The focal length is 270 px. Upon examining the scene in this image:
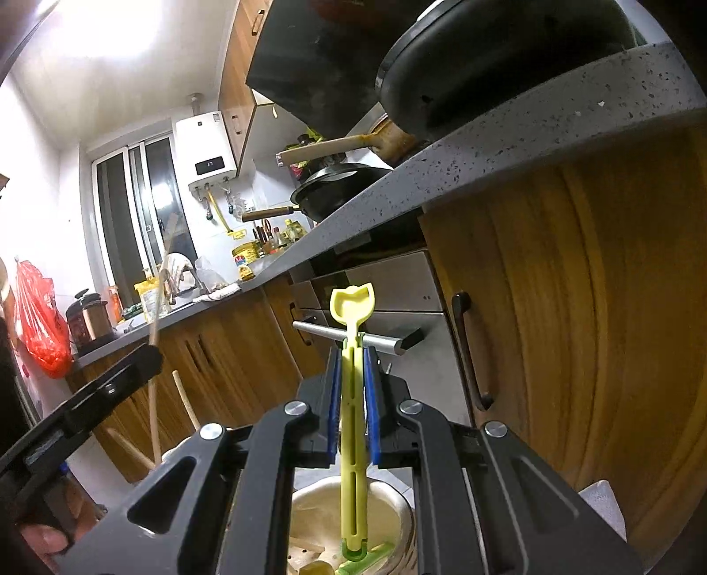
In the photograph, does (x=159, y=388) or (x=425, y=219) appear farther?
(x=159, y=388)

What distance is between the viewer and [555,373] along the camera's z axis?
0.192 m

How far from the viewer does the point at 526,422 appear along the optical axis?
23.6cm

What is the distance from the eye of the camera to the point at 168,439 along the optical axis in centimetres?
94.4

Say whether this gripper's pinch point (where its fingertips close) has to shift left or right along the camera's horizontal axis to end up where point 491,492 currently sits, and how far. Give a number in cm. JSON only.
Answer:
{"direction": "right", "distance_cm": 3.5}

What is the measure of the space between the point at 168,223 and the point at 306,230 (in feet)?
3.434

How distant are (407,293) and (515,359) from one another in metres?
0.162

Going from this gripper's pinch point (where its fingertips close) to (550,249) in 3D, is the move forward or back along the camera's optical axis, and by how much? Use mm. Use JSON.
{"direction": "forward", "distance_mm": 38}

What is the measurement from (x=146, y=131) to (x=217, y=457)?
2446 millimetres

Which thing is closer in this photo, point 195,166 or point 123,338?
point 123,338

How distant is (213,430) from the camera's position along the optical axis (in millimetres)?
65

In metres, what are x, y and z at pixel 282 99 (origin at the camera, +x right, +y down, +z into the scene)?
(-0.306, -0.858, 0.979)

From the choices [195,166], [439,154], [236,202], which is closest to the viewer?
[439,154]

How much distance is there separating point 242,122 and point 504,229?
1.499m

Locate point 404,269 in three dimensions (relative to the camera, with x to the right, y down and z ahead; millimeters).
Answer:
(68, -26, 333)

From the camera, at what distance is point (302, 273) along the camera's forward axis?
0.827 meters

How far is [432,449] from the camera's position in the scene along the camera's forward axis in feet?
0.205

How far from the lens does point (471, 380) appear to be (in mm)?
277

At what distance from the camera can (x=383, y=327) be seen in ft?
1.418

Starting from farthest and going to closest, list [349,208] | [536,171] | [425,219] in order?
[349,208] > [425,219] > [536,171]

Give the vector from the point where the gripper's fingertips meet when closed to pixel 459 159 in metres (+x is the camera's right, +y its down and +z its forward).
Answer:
(0.082, -0.136, 0.049)

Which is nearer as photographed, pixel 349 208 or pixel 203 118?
pixel 349 208

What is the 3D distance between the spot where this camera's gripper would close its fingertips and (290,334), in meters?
1.133

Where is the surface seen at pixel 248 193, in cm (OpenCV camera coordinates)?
(-70.7, -67.2, 170.3)

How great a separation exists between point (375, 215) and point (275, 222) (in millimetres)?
1372

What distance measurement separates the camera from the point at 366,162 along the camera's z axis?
1126mm

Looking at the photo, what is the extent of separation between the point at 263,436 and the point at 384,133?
55.2 cm
